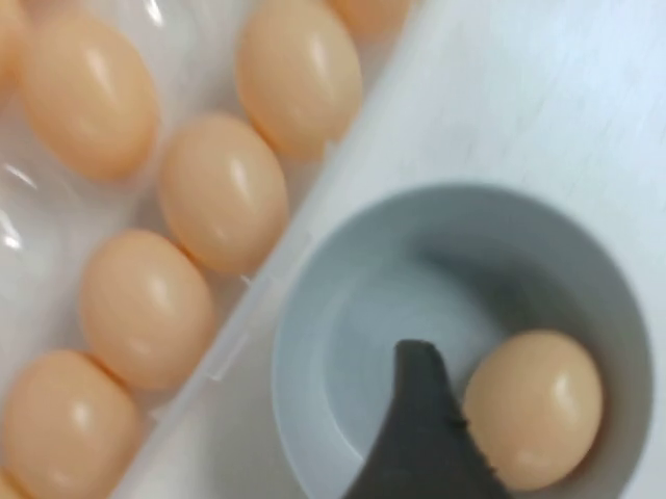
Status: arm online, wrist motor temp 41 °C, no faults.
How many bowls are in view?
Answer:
There is one bowl.
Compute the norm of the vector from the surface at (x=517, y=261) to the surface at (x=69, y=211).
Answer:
6.9 inches
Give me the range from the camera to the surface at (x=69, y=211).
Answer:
9.8 inches
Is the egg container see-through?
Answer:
Yes, it's clear plastic.
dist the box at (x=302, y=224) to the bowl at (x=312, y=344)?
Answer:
1.9 inches
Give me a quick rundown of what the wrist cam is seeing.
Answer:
A round grey bowl sits on a white surface with one brown egg inside it, and a dark gripper finger reaches in from the bottom edge. To the left is a clear plastic container holding more brown eggs.
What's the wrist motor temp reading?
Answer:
The wrist motor is at 41 °C.
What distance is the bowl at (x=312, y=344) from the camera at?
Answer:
9.6 inches
